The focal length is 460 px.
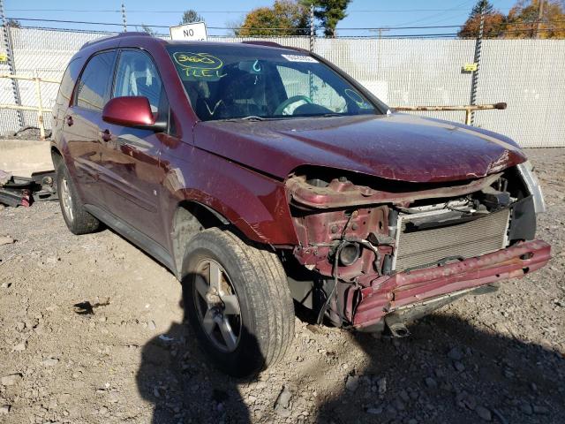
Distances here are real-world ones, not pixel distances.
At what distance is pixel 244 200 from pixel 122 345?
147 centimetres

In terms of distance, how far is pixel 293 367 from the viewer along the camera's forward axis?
277 centimetres

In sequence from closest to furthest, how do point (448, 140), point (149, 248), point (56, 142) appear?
1. point (448, 140)
2. point (149, 248)
3. point (56, 142)

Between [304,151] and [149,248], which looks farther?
[149,248]

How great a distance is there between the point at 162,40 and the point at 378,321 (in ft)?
7.88

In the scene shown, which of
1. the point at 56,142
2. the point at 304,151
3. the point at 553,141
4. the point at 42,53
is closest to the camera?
the point at 304,151

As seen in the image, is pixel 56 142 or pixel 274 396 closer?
pixel 274 396

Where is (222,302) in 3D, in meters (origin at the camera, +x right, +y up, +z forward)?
(-0.34, -0.51, 2.60)

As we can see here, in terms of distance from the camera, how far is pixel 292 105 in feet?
10.7

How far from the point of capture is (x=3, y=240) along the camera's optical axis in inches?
189

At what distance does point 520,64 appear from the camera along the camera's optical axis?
1251cm

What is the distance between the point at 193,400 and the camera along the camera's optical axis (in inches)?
98.7

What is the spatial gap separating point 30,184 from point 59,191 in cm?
195

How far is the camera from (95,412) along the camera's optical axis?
2.41m

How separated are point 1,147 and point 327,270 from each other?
755 cm

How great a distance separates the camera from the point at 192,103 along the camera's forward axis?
280 cm

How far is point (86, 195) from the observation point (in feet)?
14.1

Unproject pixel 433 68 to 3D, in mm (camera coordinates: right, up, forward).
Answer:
(4036, 3846, 12297)

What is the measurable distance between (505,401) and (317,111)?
2.14 meters

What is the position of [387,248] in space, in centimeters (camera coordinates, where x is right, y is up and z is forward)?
(53, -19, 232)

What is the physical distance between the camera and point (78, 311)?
11.2 ft

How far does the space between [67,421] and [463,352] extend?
2.29 meters

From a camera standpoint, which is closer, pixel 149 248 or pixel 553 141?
pixel 149 248
